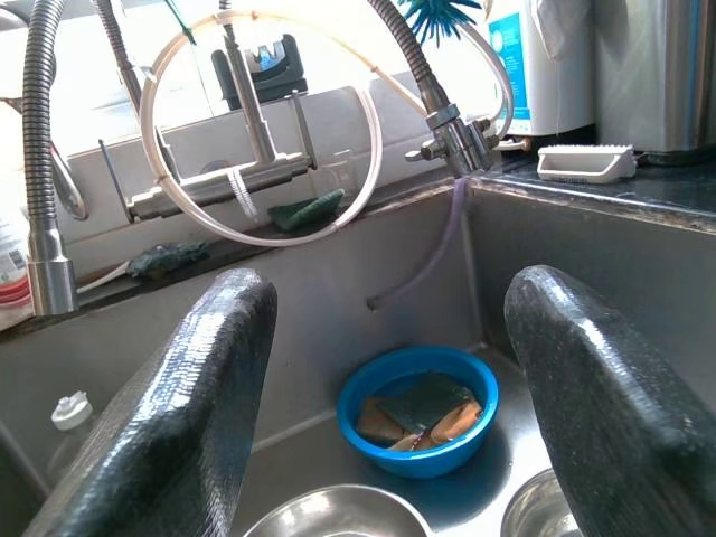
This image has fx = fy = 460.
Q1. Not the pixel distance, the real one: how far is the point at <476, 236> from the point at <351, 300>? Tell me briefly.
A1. From the point at <476, 236> to the point at <351, 300> it is 155 mm.

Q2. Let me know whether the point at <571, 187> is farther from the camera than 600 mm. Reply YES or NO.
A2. NO

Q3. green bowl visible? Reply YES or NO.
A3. NO

